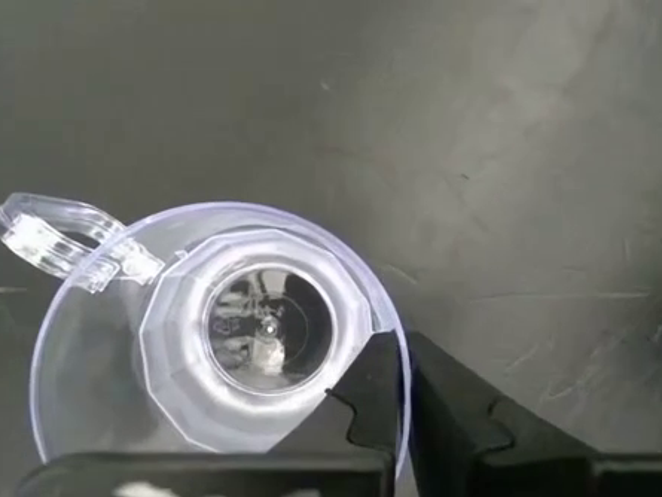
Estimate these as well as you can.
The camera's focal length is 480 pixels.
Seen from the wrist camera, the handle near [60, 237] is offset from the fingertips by 112mm left.
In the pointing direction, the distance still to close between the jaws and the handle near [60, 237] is 62mm.
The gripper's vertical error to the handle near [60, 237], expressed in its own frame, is 8mm up.
